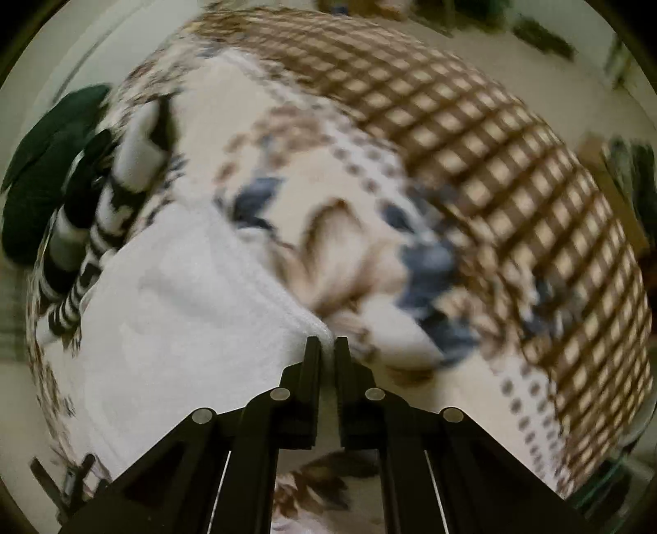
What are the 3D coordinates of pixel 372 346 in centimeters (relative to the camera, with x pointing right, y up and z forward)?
(3.2, -4.6, 16.5)

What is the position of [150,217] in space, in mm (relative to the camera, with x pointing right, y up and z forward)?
(-216, 77, 251)

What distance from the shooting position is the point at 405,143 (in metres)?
0.174

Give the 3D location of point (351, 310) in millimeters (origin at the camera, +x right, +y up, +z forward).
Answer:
(17, -21, 172)

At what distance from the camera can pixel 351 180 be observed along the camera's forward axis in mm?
183

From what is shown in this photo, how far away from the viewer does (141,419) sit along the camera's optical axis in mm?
194

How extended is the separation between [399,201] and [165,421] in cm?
29.0

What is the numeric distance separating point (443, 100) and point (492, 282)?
0.550 ft

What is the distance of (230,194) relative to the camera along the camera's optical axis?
0.213 metres

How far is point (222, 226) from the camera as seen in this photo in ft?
0.629

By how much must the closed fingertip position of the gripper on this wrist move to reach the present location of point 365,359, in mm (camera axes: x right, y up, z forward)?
(26, -18, 36)

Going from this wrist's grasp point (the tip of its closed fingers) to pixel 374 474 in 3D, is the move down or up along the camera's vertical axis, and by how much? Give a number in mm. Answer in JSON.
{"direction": "down", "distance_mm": 113}

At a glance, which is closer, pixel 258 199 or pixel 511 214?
pixel 511 214

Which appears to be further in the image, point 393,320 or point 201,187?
point 201,187

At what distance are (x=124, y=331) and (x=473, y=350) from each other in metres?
0.331

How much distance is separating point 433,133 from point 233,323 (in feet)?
0.706

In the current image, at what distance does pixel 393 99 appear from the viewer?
182 mm

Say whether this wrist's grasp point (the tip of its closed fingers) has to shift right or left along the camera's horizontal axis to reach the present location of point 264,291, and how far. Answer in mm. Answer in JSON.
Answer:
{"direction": "left", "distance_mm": 43}

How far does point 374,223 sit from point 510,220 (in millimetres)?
106

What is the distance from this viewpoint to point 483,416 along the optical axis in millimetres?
136

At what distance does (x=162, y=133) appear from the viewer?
0.259 meters

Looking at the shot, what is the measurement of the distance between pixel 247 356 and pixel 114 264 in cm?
23.2

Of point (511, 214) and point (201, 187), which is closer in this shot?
point (511, 214)

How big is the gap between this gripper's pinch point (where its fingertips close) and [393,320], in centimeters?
5.7

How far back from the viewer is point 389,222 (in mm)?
172
